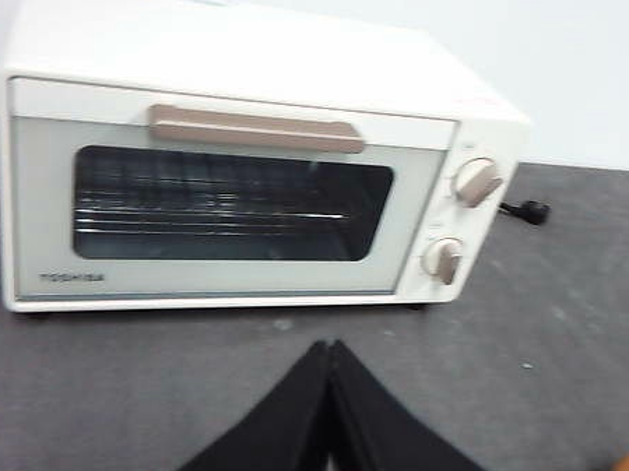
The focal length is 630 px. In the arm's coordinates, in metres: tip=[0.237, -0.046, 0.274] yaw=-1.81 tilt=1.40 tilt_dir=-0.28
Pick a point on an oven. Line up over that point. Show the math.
Oven: pixel (249, 165)
Going straight down, the gripper lands: below the picture
Offset right in the picture ≈ -0.033 m
Offset up in the picture ≈ 0.308 m
Picture right, in the arm's axes = (cos(yaw), sin(yaw)) = (cos(-1.81), sin(-1.81)) = (-0.237, -0.972)
Picture up, in the arm's axes = (-sin(yaw), cos(yaw)) = (0.972, -0.237)
Move = offset right × picture right + offset up × picture up = -0.033 × (-0.237, -0.972) + 0.308 × (0.972, -0.237) = (0.307, -0.041) m
New position = tip + move = (0.237, -0.046) + (0.307, -0.041) = (0.544, -0.087) m
Distance to move = √(0.307² + (-0.041)²) = 0.310 m
Lined up before the move (within 0.02 m)? 0.310 ≥ 0.02, so no
